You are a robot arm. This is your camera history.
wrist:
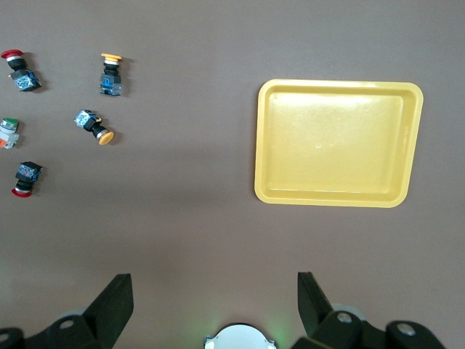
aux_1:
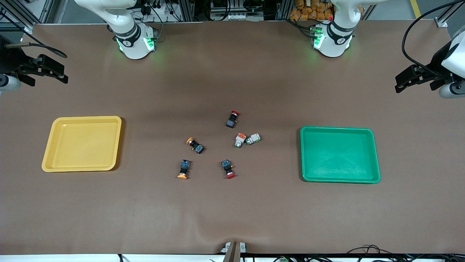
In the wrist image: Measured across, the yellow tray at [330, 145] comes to 0.340 meters.
